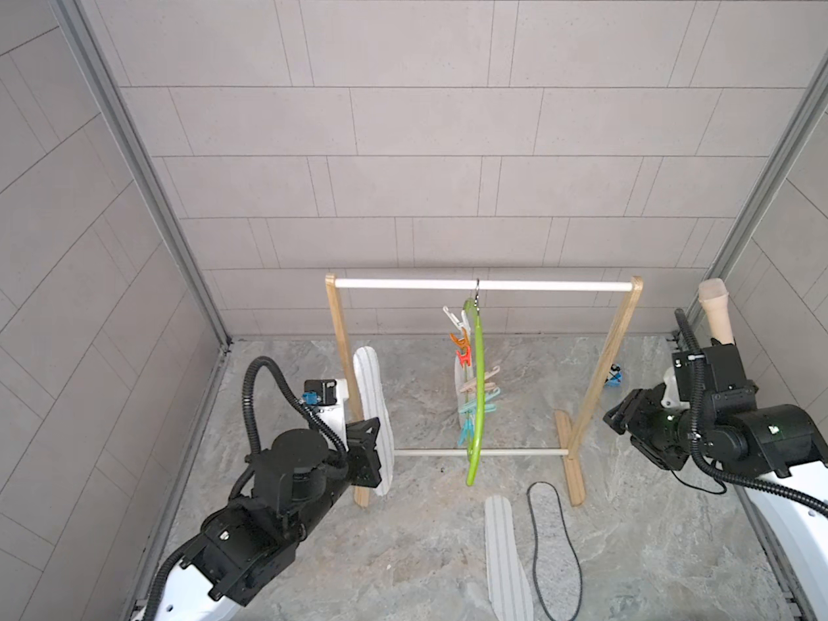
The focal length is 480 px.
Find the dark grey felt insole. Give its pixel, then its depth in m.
(558, 569), 0.853 m
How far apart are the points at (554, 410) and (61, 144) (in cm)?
99.6
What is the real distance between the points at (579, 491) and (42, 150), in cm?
105.0
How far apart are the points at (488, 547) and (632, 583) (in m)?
0.254
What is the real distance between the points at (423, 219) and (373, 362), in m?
0.476
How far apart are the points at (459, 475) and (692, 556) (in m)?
0.444
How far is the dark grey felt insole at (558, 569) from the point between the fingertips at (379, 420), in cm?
44.0
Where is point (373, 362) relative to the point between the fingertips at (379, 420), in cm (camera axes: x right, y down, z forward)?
-0.6, -8.1, -2.1
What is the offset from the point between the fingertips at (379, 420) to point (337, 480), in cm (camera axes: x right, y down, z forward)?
-3.4, 5.8, -12.0
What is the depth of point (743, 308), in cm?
104.6
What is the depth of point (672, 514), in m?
0.927
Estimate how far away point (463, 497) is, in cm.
94.7
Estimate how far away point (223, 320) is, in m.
1.213
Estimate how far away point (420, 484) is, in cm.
96.7
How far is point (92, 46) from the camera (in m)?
0.762
